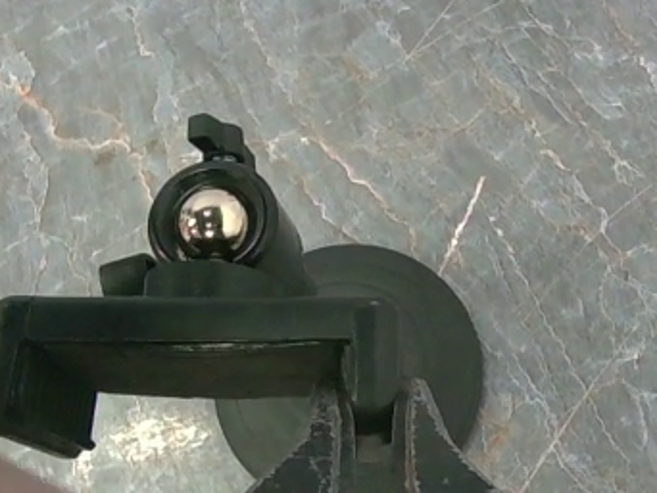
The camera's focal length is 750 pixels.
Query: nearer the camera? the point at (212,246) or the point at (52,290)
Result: The point at (212,246) is in front.
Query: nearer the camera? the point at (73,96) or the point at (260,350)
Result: The point at (260,350) is in front.
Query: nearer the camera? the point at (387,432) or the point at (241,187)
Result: The point at (387,432) is in front.
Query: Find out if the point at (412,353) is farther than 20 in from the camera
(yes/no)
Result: no
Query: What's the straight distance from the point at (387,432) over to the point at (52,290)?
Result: Around 10.9 in, point to point.
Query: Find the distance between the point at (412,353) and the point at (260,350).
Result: Roughly 7.1 in.
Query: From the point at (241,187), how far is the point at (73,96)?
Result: Looks like 10.9 in.
